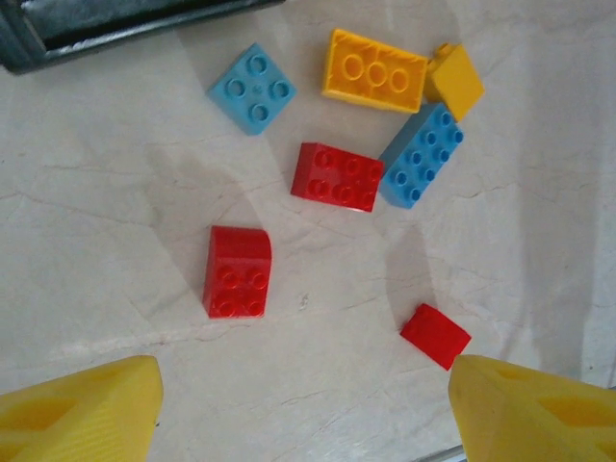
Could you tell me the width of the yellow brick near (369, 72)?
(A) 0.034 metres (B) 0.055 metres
A
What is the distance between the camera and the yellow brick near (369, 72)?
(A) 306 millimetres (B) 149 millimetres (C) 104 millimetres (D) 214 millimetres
D
